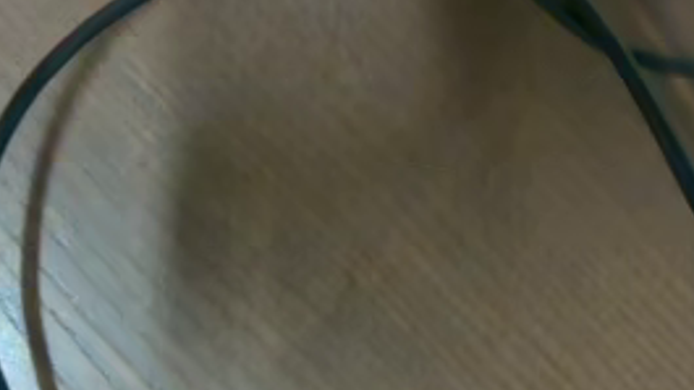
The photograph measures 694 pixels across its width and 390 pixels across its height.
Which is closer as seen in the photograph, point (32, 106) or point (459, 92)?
point (32, 106)

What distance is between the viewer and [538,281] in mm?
248

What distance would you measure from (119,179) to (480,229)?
10.1cm

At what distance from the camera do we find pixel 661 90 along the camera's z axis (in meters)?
0.26

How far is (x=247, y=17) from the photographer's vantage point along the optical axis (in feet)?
0.76

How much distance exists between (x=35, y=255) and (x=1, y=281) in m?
0.01

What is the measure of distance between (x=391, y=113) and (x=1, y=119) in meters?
0.11

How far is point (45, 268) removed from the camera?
0.22 m

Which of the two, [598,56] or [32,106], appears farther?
[598,56]

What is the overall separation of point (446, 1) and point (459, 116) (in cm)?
3.2

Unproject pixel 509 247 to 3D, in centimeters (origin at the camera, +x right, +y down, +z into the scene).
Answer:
(4.4, 1.5, 24.7)

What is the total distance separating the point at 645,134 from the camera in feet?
0.84

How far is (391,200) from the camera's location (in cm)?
24.0

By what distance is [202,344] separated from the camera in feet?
0.74

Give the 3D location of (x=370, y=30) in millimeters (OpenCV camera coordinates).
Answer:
(5, -45, 240)

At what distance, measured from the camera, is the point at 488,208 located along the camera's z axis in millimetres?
246

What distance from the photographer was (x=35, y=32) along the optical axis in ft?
0.72

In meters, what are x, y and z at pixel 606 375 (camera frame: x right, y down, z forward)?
(0.071, 0.051, 0.252)

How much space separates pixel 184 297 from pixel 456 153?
0.280 ft
